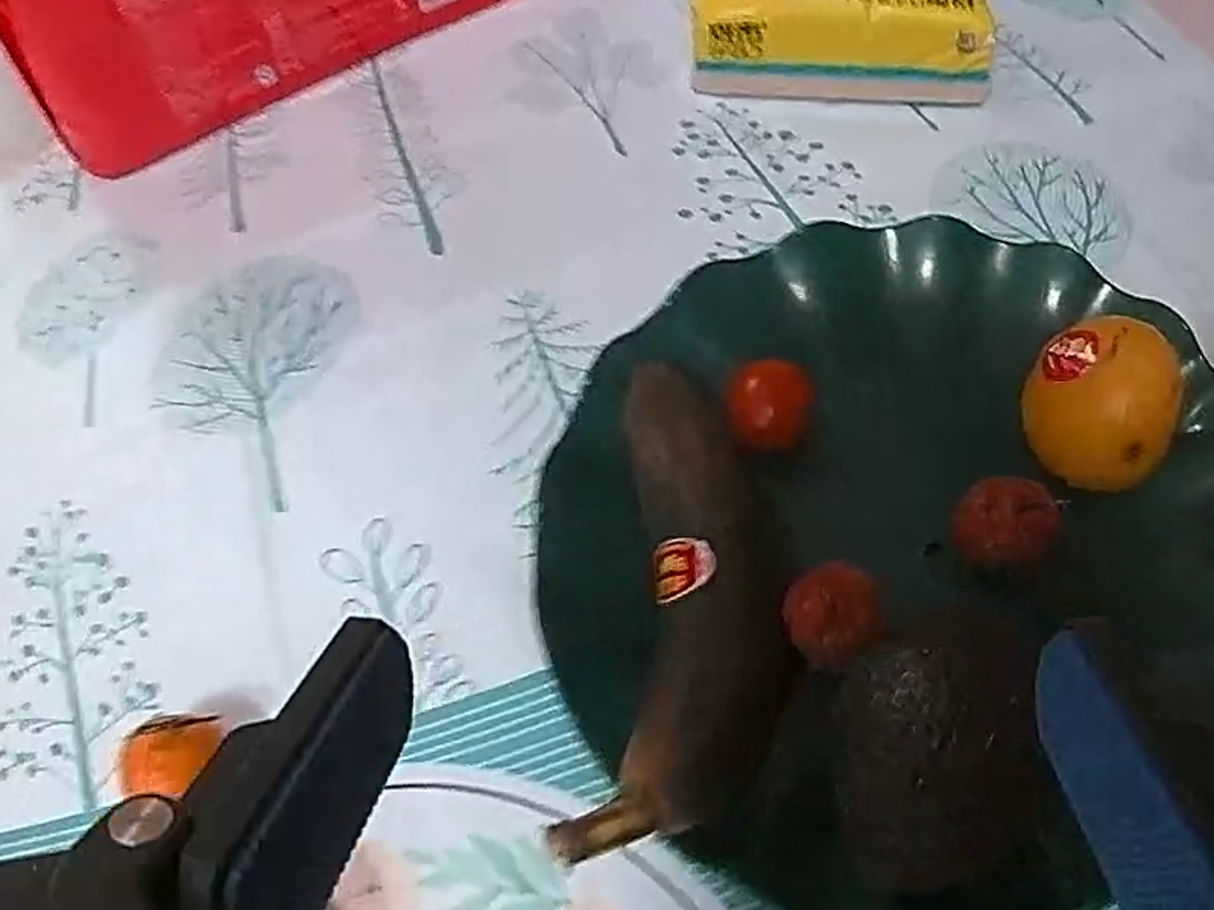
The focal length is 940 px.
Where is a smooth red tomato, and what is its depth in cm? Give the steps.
Location: (774, 389)
Opposite edges: (770, 359), (770, 451)
Size in the image = 451 - 359 = 92 px
Actual size ~ 2.9 cm
Depth = focal length * actual size / size in the image = 940 * 2.9 / 92 = 29.6 cm
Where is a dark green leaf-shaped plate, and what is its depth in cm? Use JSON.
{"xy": [916, 327], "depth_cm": 32.3}
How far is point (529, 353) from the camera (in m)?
0.335
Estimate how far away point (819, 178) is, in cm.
38.1
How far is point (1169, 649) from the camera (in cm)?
25.0
